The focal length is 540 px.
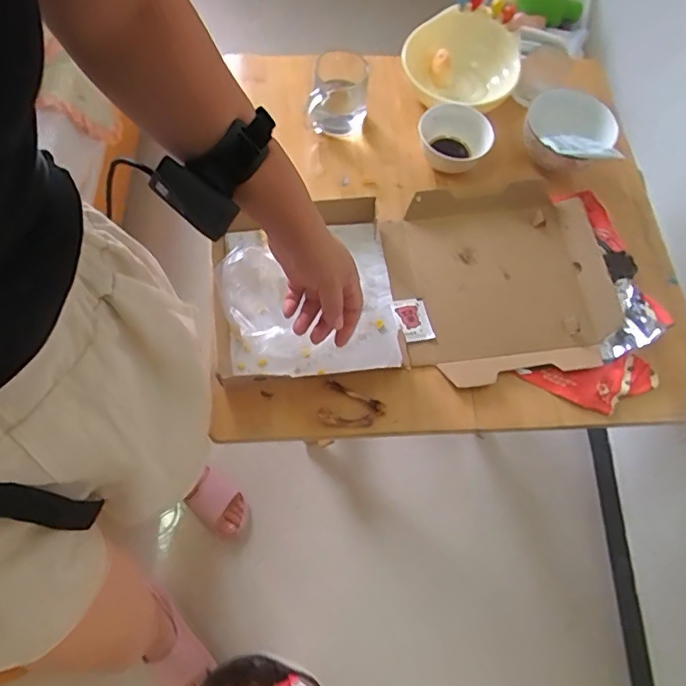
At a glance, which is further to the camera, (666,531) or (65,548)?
(666,531)

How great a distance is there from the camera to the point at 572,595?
3.698ft

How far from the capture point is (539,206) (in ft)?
2.676

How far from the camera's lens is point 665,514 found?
107.3 centimetres

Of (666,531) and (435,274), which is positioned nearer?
(435,274)

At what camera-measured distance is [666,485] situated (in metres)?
1.073

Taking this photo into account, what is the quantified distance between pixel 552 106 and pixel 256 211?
0.657 meters

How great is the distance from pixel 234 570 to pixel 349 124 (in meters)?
0.995

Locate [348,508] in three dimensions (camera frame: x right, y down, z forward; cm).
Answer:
(1.2, 37.6, 120.8)

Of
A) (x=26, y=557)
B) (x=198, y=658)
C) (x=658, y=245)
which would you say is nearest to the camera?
(x=26, y=557)

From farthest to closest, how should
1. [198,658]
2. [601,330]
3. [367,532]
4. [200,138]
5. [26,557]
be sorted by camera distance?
[367,532], [198,658], [601,330], [26,557], [200,138]

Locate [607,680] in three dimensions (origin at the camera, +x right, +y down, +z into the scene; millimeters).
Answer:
(541, 691, 1096)

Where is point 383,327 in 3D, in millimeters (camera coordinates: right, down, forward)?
(54, -21, 728)

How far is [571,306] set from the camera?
2.484 ft

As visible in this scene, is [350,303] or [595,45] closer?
[350,303]

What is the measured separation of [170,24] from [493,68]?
0.681 m

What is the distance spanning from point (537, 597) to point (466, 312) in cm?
73.8

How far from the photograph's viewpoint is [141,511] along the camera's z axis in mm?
554

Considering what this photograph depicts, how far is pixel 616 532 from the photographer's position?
1143 millimetres

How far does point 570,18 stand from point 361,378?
108.4 centimetres

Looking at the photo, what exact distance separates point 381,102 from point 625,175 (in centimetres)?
42.5

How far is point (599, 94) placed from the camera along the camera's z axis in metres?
0.835

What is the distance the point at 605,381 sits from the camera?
71.2cm
